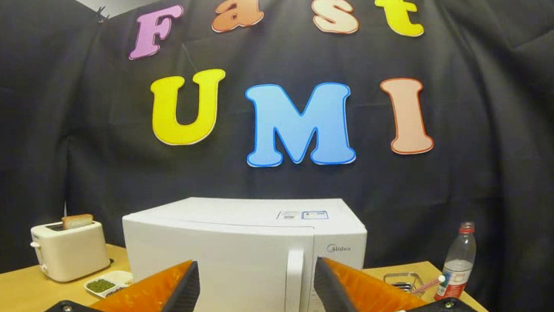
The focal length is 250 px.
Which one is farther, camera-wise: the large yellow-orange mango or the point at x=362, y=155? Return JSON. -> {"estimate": null}
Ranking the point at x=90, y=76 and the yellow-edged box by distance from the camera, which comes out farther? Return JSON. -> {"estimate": null}
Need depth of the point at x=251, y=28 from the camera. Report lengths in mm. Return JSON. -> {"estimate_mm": 826}
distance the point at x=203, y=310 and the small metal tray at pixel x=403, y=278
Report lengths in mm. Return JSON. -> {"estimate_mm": 441}
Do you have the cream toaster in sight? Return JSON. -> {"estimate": true}
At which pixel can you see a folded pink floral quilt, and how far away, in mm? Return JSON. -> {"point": null, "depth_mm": null}
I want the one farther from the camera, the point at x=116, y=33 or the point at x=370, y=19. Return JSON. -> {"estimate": "point at x=116, y=33"}
